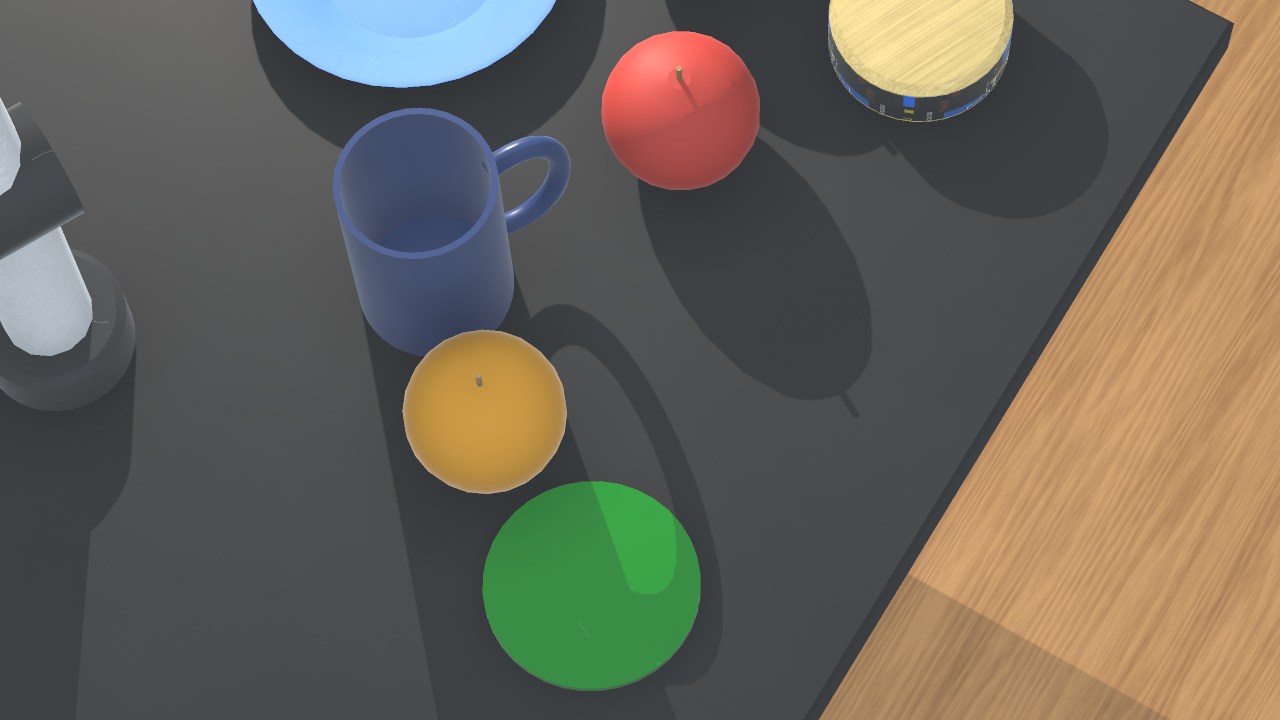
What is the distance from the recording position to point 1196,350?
7.927 feet

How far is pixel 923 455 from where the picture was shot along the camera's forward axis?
67.07 inches

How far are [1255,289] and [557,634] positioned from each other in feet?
2.91

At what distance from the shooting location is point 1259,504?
237.6cm

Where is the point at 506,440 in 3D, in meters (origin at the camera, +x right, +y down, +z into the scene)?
(-0.058, 0.035, 1.650)

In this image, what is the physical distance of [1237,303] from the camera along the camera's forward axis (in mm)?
2427

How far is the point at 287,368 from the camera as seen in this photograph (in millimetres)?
1728

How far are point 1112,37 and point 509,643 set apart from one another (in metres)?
0.41

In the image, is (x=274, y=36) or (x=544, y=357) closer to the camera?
(x=544, y=357)

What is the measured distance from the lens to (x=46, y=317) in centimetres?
165.9

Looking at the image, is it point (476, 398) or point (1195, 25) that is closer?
point (476, 398)

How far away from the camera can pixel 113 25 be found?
1.80m

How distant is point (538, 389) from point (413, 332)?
77 millimetres

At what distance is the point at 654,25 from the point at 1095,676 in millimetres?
708

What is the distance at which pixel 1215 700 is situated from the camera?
2.33 metres

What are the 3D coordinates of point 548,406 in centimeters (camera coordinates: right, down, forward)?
(-4.0, 2.0, 166.0)
